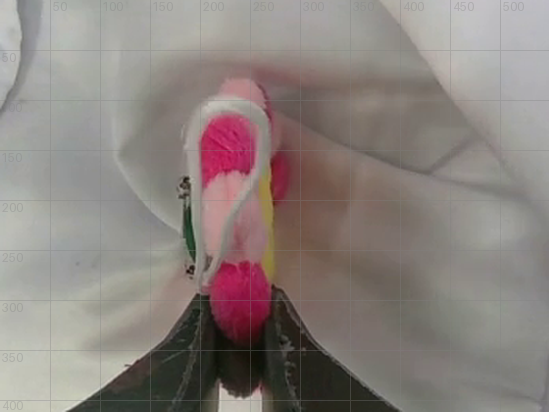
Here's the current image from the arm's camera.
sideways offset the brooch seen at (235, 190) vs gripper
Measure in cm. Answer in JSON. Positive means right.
{"right_cm": -0.1}

